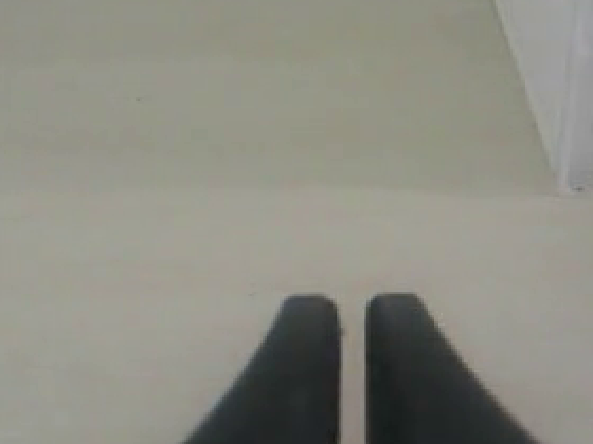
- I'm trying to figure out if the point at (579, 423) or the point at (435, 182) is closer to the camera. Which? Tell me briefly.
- The point at (579, 423), by the look of it.
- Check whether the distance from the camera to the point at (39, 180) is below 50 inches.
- yes
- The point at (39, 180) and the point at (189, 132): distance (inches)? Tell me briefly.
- Straight line: 3.1 inches.
